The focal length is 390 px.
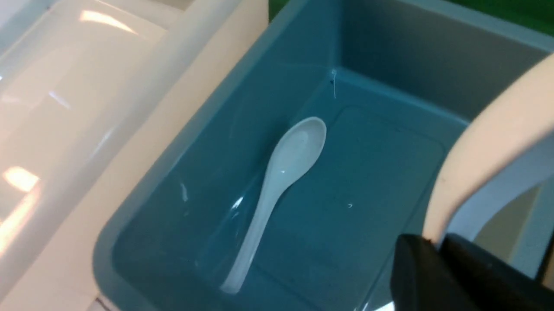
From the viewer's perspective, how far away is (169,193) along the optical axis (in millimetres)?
278

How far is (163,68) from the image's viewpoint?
240 mm

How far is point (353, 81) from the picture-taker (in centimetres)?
38.1

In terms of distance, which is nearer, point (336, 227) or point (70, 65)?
point (336, 227)

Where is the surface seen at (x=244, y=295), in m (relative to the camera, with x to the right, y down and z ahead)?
(-0.031, 0.104, 0.306)

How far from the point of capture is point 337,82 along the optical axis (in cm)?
38.4

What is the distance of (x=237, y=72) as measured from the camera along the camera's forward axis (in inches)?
11.60

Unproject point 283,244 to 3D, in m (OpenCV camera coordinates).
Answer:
(-0.001, 0.067, 0.319)

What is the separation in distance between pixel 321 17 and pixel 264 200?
16.4 cm

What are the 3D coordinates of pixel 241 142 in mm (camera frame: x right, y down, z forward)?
(-36, -17, 322)

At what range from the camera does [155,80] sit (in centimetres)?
23.8

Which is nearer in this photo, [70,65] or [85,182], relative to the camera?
[85,182]

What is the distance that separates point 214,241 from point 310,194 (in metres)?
0.090

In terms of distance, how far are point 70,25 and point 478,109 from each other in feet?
1.431

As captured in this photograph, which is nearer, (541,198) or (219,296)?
(541,198)

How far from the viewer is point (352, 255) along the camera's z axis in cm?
30.8

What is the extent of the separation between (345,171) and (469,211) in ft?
0.794

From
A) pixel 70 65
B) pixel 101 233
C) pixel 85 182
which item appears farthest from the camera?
pixel 70 65

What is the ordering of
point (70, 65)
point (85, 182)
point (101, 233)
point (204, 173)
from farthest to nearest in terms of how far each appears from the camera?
point (70, 65) > point (204, 173) > point (101, 233) > point (85, 182)

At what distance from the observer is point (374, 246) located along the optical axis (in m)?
0.308

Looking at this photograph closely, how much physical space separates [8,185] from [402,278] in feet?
1.287

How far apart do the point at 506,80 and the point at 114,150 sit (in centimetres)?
28.1

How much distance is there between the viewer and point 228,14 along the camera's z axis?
27.7 cm
